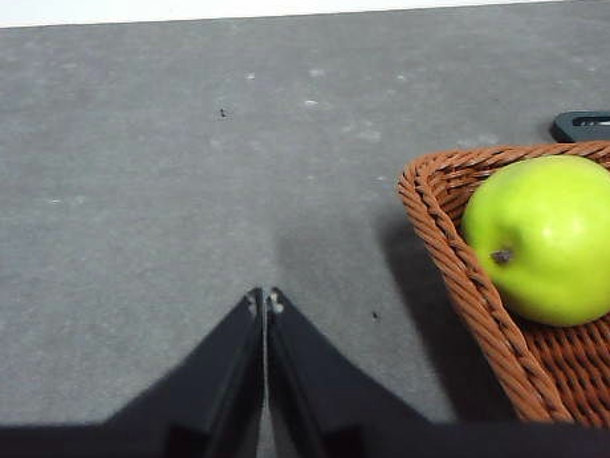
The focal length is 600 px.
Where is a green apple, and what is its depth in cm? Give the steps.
Position in the image: (553, 226)
Edges: (516, 163), (606, 312)
Size in the image = sqrt((606 - 516)**2 + (312 - 163)**2) = 174 px
Real size ~ 7.1 cm
Depth = focal length * real size / size in the image = 600 * 7.1 / 174 = 24.5 cm
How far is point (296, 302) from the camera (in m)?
0.314
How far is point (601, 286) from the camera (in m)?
0.243
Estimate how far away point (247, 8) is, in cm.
76.8
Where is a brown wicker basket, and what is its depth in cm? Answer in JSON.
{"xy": [606, 372], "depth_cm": 25.5}
